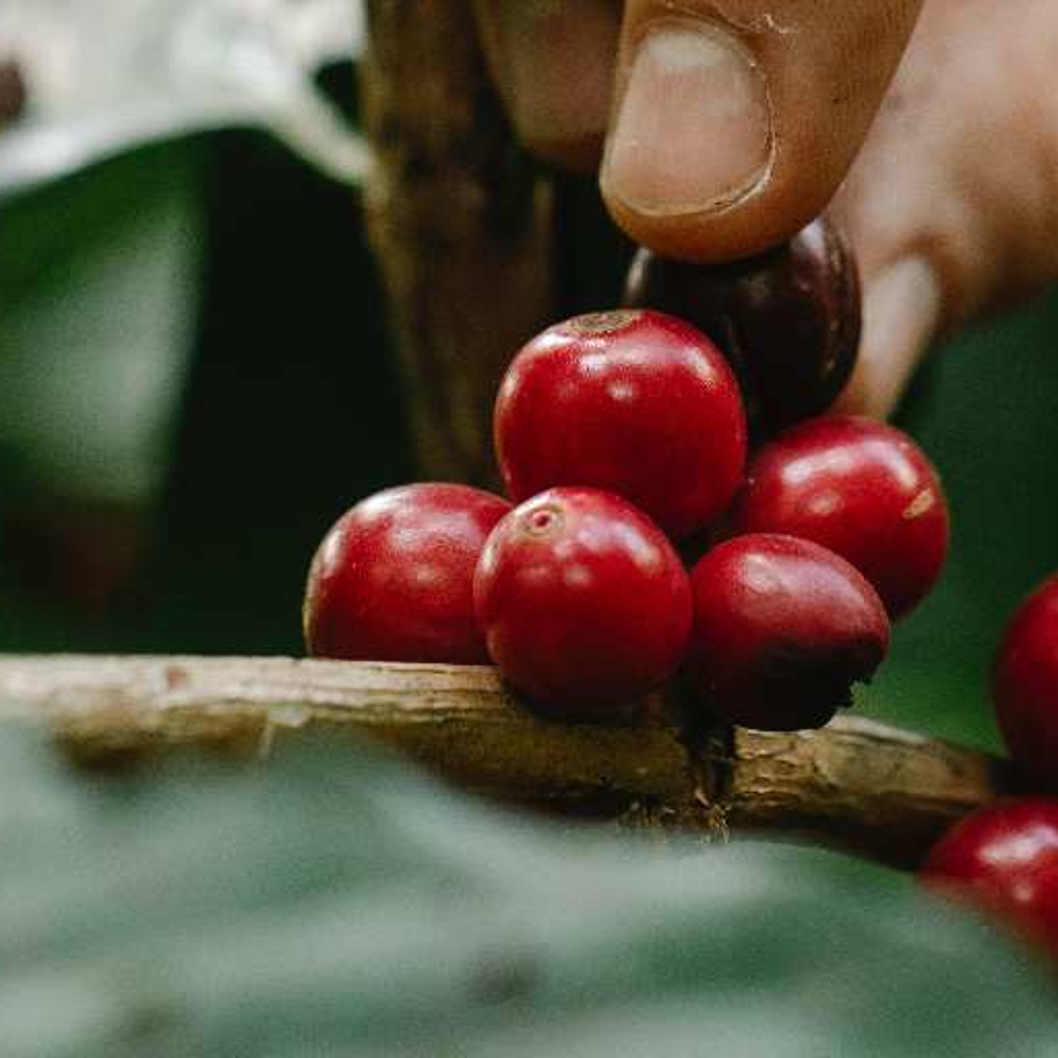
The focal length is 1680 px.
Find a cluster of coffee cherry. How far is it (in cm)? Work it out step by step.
Location: (664, 511)
Edges: (304, 629), (893, 430)
Apparent size = sqrt((893 - 304)^2 + (629 - 430)^2) = 622 px
Physical size ≈ 3.4 cm
Distance from the camera = focal length * physical size / apparent size = 1680 * 3.4 / 622 = 9.2 cm
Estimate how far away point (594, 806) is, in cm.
9.2
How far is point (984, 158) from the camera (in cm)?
14.5
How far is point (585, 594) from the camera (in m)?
0.085
